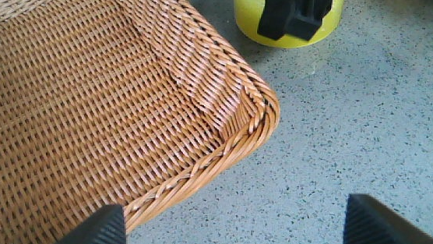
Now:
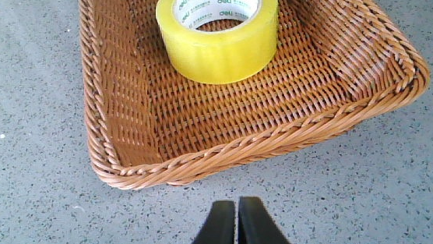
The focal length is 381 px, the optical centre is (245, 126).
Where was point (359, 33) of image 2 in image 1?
[210, 65]
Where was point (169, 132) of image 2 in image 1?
[17, 222]
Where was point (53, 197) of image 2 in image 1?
out of view
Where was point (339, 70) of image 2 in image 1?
[201, 105]
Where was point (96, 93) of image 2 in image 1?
out of view
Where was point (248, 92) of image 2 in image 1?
[107, 150]
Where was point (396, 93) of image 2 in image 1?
[250, 134]
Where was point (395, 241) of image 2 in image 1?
out of view
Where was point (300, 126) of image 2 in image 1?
[152, 199]
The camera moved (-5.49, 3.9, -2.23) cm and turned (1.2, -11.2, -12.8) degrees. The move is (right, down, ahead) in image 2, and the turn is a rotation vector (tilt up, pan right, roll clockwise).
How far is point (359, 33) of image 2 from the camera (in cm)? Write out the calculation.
Match in image 1: (210, 65)
Lens distortion: small
Without the rotation = (210, 65) rotated by (-1.2, 11.2, 12.8) degrees = (298, 75)
Disparity in x = 298 - 359 = -61 px
Pixels from centre = 298 - 245 = 53 px
Depth = (focal length × move right - pixels from centre × move ahead) / disparity = (381 × (-5.49) - 53 × (-2.23)) / (-61) = (-2091.69 - (-118.19)) / (-61) = -1973.5 / (-61) = 32.4 cm
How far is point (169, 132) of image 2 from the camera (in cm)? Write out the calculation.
Match in image 1: (17, 222)
Lens distortion: small
Without the rotation = (17, 222) rotated by (-1.2, 11.2, 12.8) degrees = (93, 181)
Disparity in x = 93 - 169 = -76 px
Pixels from centre = 93 - 245 = -152 px
Depth = (focal length × move right - pixels from centre × move ahead) / disparity = (381 × (-5.49) - (-152) × (-2.23)) / (-76) = (-2091.69 - 338.96) / (-76) = -2430.65 / (-76) = 32.0 cm
